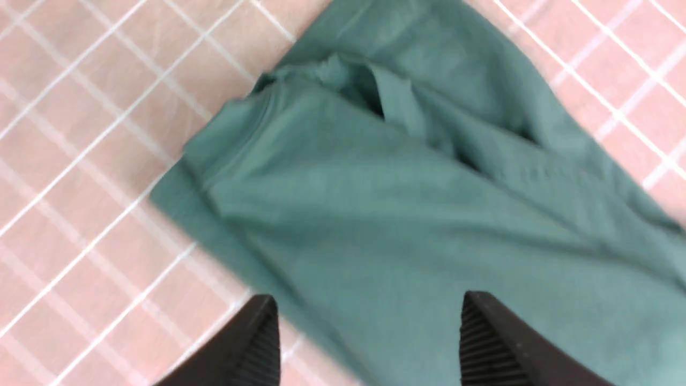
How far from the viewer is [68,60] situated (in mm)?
322

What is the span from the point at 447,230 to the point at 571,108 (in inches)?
4.97

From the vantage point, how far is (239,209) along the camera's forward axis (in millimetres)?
286

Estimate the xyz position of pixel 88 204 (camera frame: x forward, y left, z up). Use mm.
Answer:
(319, 172, -2)

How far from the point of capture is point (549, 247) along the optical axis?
11.86 inches

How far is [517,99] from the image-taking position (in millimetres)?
321

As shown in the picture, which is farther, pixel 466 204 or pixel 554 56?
pixel 554 56

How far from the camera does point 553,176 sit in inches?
11.74

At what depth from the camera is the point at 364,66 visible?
0.980 ft

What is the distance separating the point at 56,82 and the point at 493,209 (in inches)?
11.55

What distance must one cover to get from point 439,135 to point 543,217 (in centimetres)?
7.9

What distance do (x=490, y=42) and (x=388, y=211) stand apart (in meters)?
0.131

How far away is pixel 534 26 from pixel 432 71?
0.079 metres

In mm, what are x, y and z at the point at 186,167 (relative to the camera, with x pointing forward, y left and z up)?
(298, 102, 21)

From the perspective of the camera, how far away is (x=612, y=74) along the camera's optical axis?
0.335m

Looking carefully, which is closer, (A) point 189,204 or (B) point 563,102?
(A) point 189,204

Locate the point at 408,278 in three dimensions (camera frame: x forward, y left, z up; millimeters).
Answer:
(299, -34, -47)

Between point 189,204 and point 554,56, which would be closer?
point 189,204

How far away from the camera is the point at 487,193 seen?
0.962ft

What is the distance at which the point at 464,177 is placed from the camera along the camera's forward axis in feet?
0.958

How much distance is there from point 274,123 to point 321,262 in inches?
3.37
